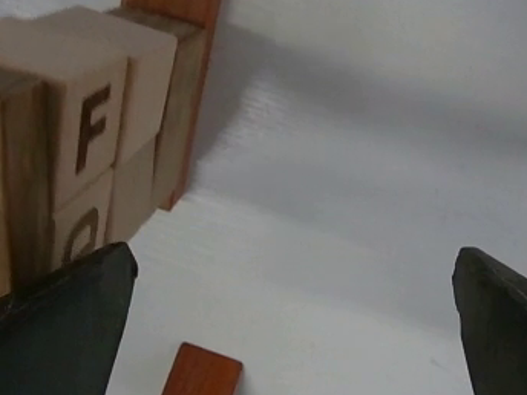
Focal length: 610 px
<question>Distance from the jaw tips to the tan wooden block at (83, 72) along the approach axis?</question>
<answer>1.2 cm in the pointing direction.</answer>
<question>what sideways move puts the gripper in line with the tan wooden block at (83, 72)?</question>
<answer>Probably 4.1 cm to the left.</answer>
